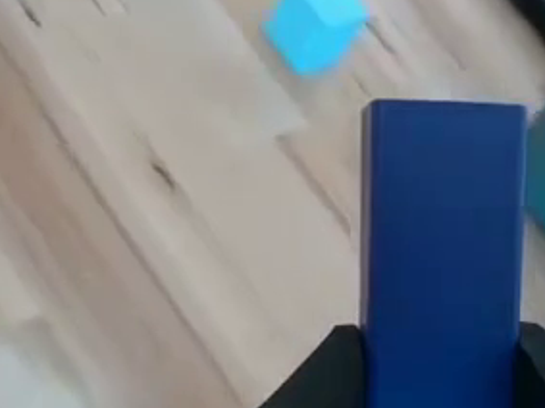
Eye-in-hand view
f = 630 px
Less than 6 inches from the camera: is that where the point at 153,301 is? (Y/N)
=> N
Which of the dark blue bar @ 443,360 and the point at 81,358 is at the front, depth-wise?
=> the dark blue bar @ 443,360
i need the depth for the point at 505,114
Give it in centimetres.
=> approximately 9.0 centimetres
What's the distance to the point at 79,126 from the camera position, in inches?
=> approximately 8.8 inches
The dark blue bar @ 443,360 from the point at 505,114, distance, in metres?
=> approximately 0.037 metres
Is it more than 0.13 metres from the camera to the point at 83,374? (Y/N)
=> Y
